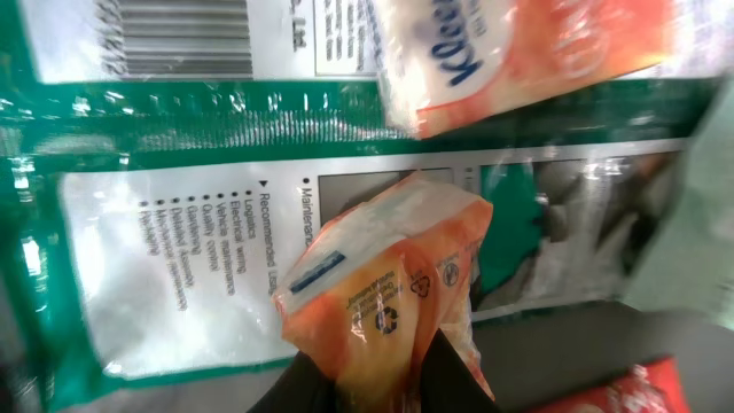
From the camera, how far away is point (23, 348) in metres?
0.10

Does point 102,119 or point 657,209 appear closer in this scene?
point 102,119

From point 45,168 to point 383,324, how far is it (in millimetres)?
87

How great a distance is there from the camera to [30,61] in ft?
0.27

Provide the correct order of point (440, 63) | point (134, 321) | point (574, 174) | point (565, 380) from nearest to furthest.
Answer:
point (440, 63) → point (134, 321) → point (574, 174) → point (565, 380)

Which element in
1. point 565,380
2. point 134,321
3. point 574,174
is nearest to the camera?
point 134,321

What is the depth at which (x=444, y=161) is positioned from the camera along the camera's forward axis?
0.360 ft

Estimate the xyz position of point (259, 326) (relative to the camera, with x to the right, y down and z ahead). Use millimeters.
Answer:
(-32, 35, 109)

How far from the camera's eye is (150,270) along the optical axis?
0.321 feet

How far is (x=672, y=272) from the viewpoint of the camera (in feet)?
0.41

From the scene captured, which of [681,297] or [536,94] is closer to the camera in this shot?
[536,94]

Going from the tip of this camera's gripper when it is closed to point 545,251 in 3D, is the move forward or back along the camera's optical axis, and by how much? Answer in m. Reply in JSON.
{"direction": "forward", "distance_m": 0.031}

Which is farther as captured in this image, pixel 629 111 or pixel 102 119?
pixel 629 111

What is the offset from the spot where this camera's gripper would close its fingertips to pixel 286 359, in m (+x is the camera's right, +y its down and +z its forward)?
(-0.025, 0.014, 0.021)

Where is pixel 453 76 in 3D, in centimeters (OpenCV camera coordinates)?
(1.8, -2.8, 7.9)

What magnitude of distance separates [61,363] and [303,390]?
84 millimetres

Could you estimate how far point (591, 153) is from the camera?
0.398 feet

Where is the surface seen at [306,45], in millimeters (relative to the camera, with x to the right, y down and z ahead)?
(-16, -41, 93)

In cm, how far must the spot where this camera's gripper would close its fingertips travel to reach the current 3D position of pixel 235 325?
4.0

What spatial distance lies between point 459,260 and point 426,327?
0.02m

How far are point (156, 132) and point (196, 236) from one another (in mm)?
28

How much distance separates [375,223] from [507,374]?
3.96 inches

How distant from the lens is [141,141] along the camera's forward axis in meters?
0.09

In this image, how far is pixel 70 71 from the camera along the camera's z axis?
3.29 inches

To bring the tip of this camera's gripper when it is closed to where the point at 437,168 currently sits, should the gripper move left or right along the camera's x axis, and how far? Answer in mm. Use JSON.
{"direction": "right", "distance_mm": 21}

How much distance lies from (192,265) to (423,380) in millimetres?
68

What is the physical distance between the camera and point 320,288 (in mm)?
70
